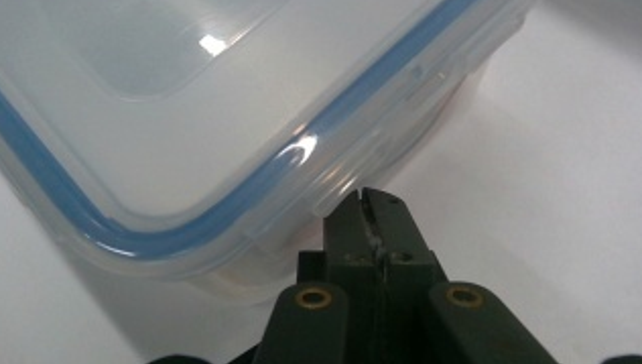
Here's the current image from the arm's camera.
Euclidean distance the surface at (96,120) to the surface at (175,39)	1.8 in
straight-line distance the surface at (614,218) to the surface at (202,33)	6.3 in
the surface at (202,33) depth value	7.0 in
